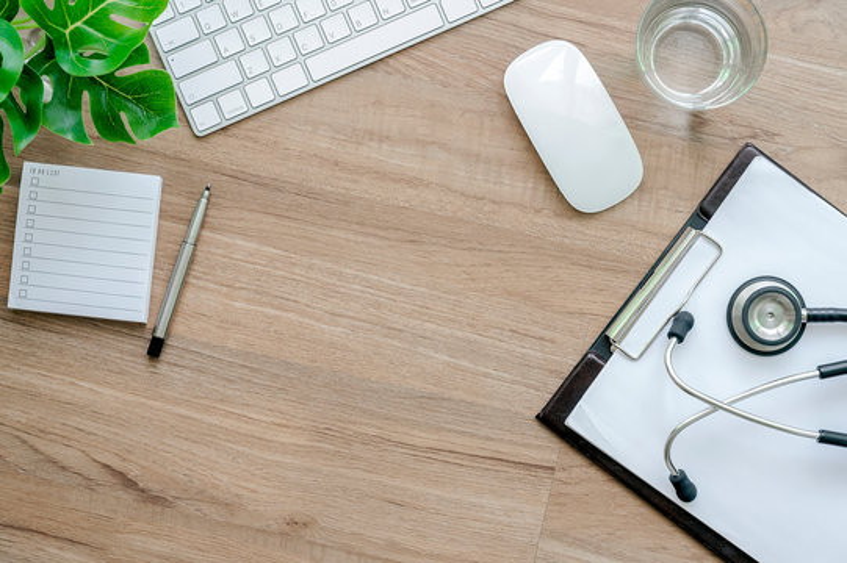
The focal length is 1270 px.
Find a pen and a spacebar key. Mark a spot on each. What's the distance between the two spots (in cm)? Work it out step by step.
Pen: at (177, 276), depth ~ 81.3 cm
Spacebar key: at (374, 43), depth ~ 81.8 cm
Gap in the image plane ~ 19.7 cm
Depth gap = 81.8 - 81.3 = 0.5 cm
Distance = sqrt(gap in the image plane**2 + depth gap**2) = sqrt(19.7**2 + 0.5**2) = 19.7 cm
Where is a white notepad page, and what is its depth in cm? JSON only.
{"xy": [85, 243], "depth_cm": 81.6}
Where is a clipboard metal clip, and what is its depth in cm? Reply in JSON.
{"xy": [655, 288], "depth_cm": 80.5}
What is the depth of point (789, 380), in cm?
77.8
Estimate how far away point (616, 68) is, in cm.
81.9
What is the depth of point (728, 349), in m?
0.803
